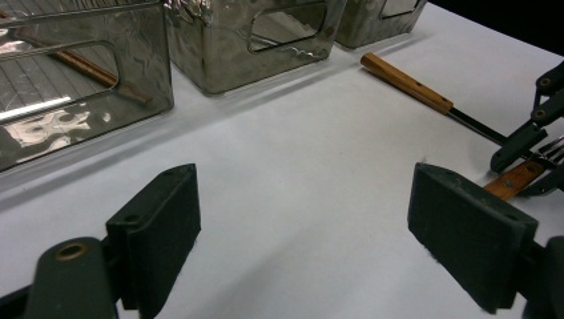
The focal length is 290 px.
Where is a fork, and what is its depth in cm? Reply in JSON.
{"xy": [518, 177], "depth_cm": 19.5}
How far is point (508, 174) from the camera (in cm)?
19.6
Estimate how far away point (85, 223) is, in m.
0.143
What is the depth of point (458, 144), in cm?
24.1
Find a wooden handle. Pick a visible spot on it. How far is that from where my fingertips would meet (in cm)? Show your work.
Where the fingertips would meet: pixel (308, 176), depth ≈ 11.2 cm
Wooden handle: pixel (381, 68), depth ≈ 28.4 cm
Forward = object depth - fingertip depth = 28.4 - 11.2 = 17.2 cm
Right of the fingertips ≈ 8.9 cm
Down from the fingertips ≈ -9.6 cm
Straight-line distance = √(forward² + right² + down²) = √(17.2² + 8.9² + (-9.6)²) = 21.6 cm
